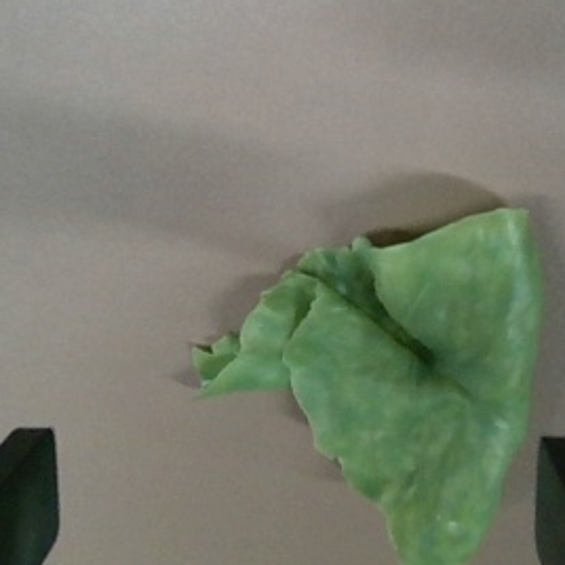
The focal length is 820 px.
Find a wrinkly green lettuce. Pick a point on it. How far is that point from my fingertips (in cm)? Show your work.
Where the fingertips would meet: pixel (299, 476), depth ≈ 16.4 cm
Wrinkly green lettuce: pixel (401, 346), depth ≈ 24.9 cm
Ahead = object depth − fingertip depth = 24.9 − 16.4 = 8.5 cm
Right of the fingertips ≈ 2.6 cm
Down from the fingertips ≈ -0.7 cm
Distance = √(ahead² + right² + down²) = √(8.5² + 2.6² + (-0.7)²) = 8.9 cm
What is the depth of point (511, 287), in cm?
23.1
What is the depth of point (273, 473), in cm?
28.3
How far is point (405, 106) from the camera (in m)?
0.243
